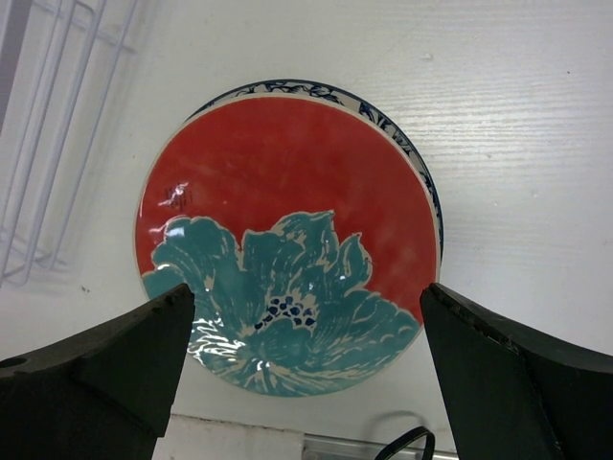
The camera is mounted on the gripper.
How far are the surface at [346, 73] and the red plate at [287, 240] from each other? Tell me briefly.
They're about 120 millimetres apart.

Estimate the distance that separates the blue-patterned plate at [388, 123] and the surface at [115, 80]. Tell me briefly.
My estimate is 211 millimetres.

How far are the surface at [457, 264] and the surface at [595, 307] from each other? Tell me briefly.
Estimated: 96 millimetres.

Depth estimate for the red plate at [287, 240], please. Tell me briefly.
I'd say 263 millimetres.

